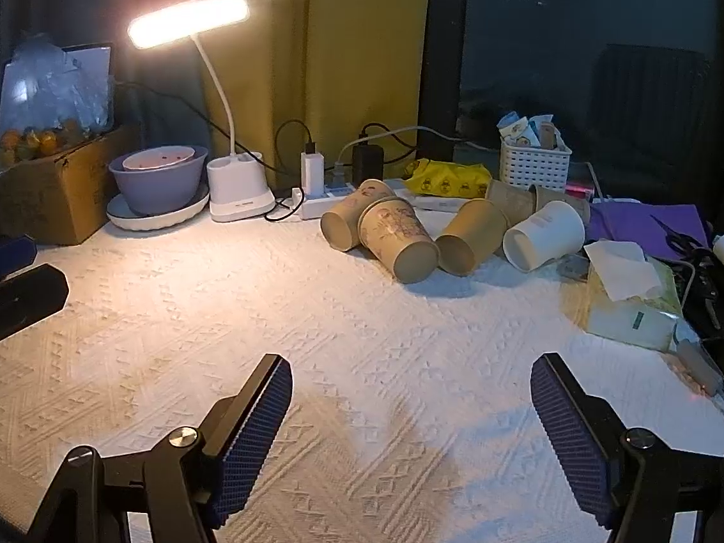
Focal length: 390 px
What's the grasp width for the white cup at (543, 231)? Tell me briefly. Best guess: 5.9 cm.
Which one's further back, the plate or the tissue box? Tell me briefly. Looks like the plate.
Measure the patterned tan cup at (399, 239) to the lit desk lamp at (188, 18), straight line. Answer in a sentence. That's roughly 36.7 cm.
